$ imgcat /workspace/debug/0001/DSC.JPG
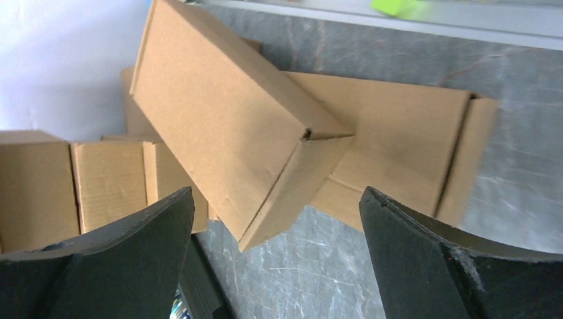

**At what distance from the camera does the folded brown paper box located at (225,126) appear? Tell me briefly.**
Somewhere near 18.1 cm.

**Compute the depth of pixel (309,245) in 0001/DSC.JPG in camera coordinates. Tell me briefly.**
Roughly 28.3 cm from the viewpoint.

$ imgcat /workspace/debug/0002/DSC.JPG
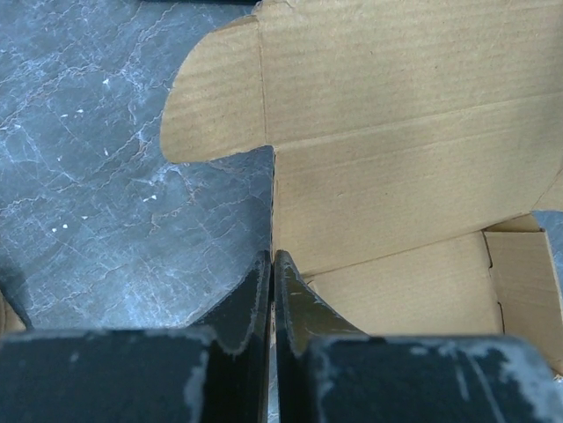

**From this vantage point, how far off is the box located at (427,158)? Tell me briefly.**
Roughly 17.5 cm from the viewpoint.

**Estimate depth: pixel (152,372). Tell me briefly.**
About 3.1 cm.

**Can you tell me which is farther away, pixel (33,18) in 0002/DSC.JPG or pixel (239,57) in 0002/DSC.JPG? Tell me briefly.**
Pixel (33,18) in 0002/DSC.JPG is further away.

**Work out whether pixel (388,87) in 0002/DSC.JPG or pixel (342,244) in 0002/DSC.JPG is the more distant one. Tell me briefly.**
That would be pixel (342,244) in 0002/DSC.JPG.

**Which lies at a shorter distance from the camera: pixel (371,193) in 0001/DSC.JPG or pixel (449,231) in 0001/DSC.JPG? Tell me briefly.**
It's pixel (449,231) in 0001/DSC.JPG.

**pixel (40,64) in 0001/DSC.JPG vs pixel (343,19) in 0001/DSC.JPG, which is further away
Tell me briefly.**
The farther one is pixel (40,64) in 0001/DSC.JPG.

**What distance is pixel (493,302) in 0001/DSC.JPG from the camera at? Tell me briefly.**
The camera is 5.8 cm from pixel (493,302) in 0001/DSC.JPG.

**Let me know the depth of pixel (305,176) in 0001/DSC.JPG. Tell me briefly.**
It's about 16.8 cm away.

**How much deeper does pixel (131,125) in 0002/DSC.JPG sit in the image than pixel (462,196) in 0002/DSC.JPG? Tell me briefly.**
About 5.3 cm.

